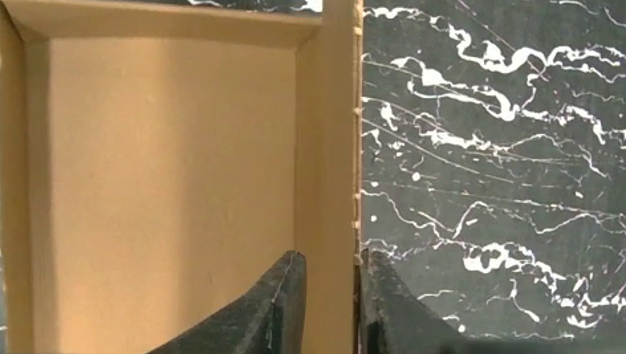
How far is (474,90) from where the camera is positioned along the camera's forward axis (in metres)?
0.47

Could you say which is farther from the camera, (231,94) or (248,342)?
(231,94)

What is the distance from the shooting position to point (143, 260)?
0.40 metres

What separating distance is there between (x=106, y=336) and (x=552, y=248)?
0.37m

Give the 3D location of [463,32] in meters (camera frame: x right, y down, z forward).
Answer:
(0.123, -0.118, 0.463)

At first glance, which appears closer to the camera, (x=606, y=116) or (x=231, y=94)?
(x=231, y=94)

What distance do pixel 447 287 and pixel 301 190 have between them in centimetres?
15.2

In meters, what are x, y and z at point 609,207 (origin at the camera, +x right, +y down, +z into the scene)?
(0.276, 0.028, 0.512)

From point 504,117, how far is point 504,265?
0.13 metres

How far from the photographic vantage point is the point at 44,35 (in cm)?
37.3

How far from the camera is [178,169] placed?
1.330ft

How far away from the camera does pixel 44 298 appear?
1.264 feet

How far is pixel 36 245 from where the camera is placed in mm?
383

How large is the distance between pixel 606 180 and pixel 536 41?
14.7cm

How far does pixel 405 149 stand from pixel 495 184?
9.0 centimetres

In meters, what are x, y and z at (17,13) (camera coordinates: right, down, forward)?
(-0.167, -0.093, 0.342)

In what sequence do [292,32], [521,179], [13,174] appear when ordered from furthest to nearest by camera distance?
[521,179]
[292,32]
[13,174]

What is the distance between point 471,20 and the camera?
1.524ft

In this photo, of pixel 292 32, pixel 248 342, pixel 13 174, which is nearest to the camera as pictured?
pixel 248 342

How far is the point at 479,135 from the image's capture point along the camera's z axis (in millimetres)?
471

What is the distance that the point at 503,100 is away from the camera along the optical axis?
0.48m

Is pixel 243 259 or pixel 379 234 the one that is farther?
pixel 379 234

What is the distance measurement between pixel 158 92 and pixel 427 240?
9.20 inches
